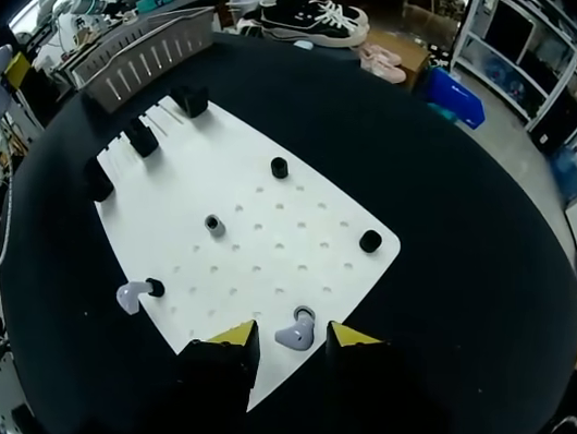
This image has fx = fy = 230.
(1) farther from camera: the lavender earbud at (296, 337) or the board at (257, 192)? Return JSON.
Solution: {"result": "board"}
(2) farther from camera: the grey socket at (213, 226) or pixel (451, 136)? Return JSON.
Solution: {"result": "pixel (451, 136)"}
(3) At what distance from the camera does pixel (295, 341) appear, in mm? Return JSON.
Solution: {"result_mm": 91}
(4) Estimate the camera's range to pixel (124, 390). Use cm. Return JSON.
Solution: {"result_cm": 10.7}
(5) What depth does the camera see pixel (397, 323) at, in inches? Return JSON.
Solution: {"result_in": 4.9}
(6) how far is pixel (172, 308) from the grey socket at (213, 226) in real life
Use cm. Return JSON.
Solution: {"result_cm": 6.3}
